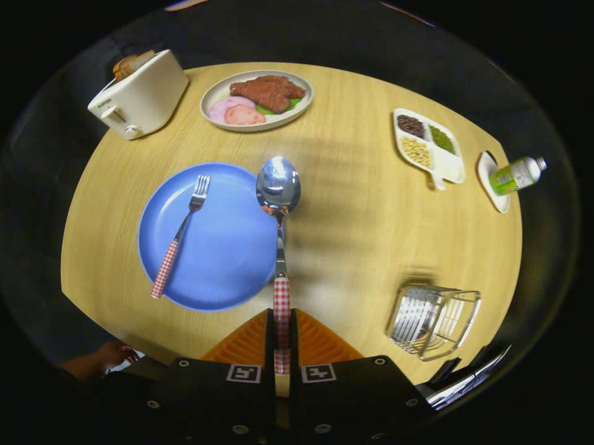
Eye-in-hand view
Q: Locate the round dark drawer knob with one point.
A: Not in the image.
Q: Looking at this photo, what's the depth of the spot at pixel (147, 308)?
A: 8.9 in.
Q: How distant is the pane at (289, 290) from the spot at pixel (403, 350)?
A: Can't see any pane.
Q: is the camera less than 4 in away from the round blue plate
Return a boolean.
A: False
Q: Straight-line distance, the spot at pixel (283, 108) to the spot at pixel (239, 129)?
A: 3.3 in.
